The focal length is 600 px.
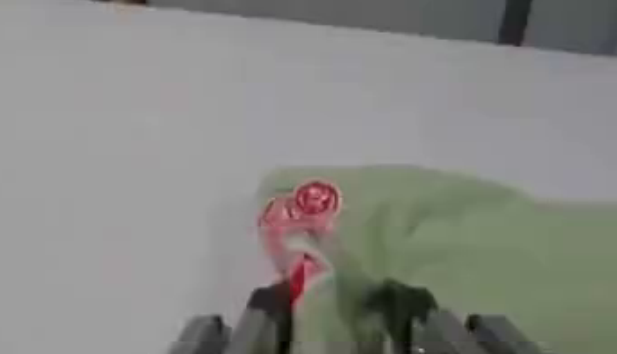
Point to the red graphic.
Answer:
[303,209]

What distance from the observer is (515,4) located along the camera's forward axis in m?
1.569

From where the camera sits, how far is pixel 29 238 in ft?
0.762

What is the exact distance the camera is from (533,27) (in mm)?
1608

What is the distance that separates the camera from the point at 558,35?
5.305 feet

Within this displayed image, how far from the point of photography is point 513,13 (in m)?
1.582

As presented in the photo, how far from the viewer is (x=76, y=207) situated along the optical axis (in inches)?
10.06
